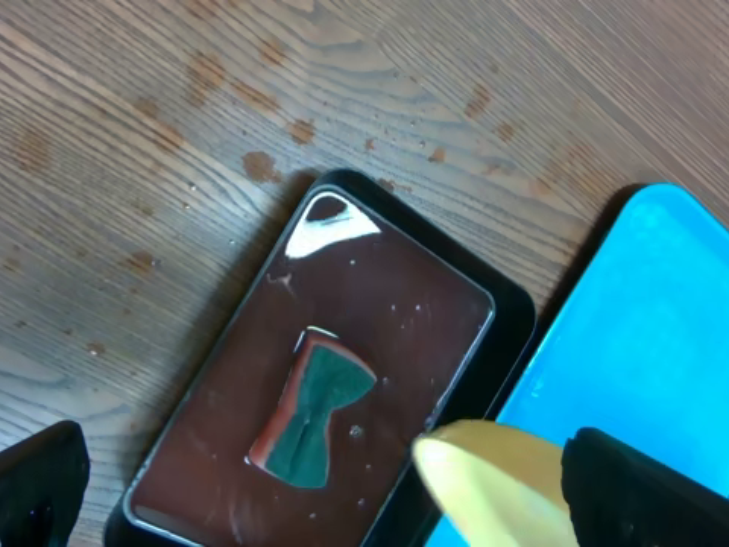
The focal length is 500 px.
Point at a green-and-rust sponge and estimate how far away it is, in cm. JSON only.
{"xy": [330, 380], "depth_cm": 32.0}
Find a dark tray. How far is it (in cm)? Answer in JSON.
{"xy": [404, 523], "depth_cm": 35.7}
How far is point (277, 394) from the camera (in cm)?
33.2
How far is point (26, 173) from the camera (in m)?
0.281
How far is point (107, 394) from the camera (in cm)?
30.6
